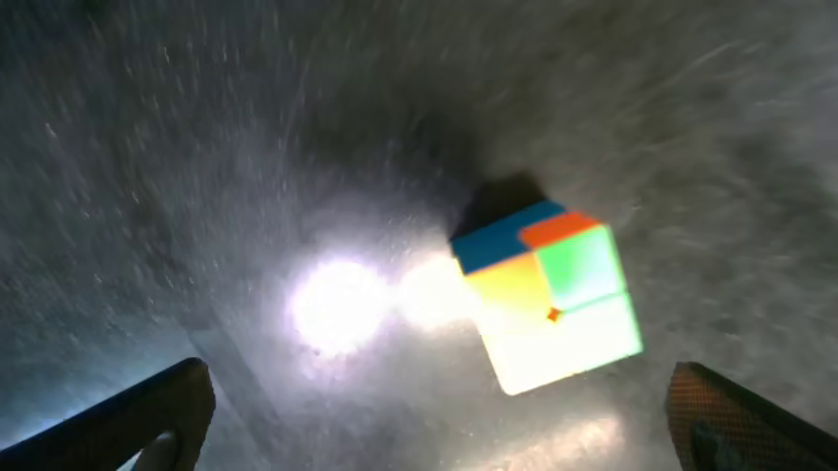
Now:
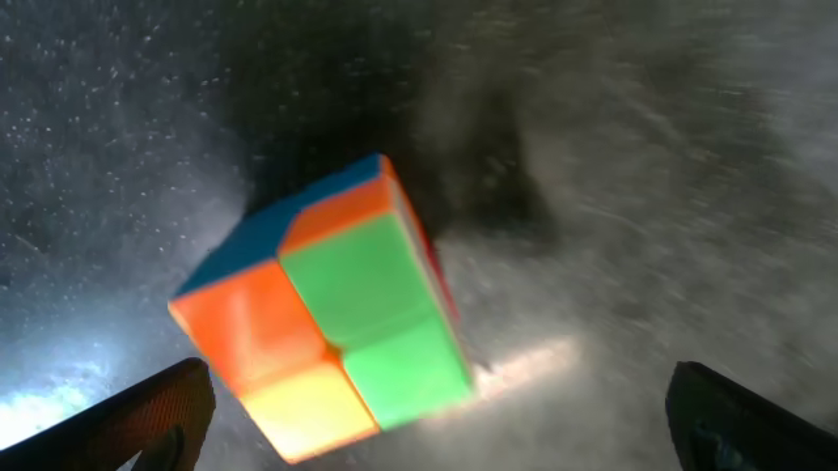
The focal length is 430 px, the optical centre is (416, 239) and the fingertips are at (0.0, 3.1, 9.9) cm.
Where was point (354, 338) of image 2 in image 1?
[569, 306]
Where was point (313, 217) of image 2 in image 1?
[543, 230]
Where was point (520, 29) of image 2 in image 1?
[644, 122]
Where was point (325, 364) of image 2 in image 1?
[548, 321]
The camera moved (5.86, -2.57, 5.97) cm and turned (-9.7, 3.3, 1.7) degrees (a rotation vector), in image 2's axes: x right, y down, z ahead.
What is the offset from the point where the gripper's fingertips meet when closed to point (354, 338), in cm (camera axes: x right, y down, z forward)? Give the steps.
Same point in image 1: (569, 306)
Lens distortion: small
Without the rotation = (569, 306) rotated by (9.7, -3.3, -1.7) degrees = (541, 228)
Shift in x = 541 - 354 = 187 px
Pixels from centre = 541 - 416 = 125 px
Depth = (focal length * move right - pixels from centre * move ahead) / shift = (430 * 5.86 - 125 * 5.97) / 187 = (2519.8 - 746.25) / 187 = 1773.55 / 187 = 9.5 cm
Right of the camera = (x - centre x) * depth / focal length = (354 - 416) * 9.5 / 430 = -1.4 cm
Down from the camera = (y - centre y) * depth / focal length = (338 - 239) * 9.5 / 430 = 2.2 cm
Offset = (right, down, depth) - fingertips = (-1.4, 2.2, 9.5) - (0.0, 3.1, 9.9) = (-1.4, -0.9, -0.4) cm
Between the fingers? yes
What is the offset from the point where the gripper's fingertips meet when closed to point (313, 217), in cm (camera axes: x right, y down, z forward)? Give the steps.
Same point in image 1: (543, 230)
Lens distortion: small
Without the rotation = (543, 230) rotated by (9.7, -3.3, -1.7) degrees = (517, 153)
Shift in x = 517 - 313 = 204 px
Pixels from centre = 517 - 416 = 101 px
Depth = (focal length * move right - pixels from centre * move ahead) / shift = (430 * 5.86 - 101 * 5.97) / 204 = (2519.8 - 602.97) / 204 = 1916.83 / 204 = 9.4 cm
Right of the camera = (x - centre x) * depth / focal length = (313 - 416) * 9.4 / 430 = -2.3 cm
Down from the camera = (y - centre y) * depth / focal length = (217 - 239) * 9.4 / 430 = -0.5 cm
Offset = (right, down, depth) - fingertips = (-2.3, -0.5, 9.4) - (0.0, 3.1, 9.9) = (-2.3, -3.6, -0.5) cm
Between the fingers? no
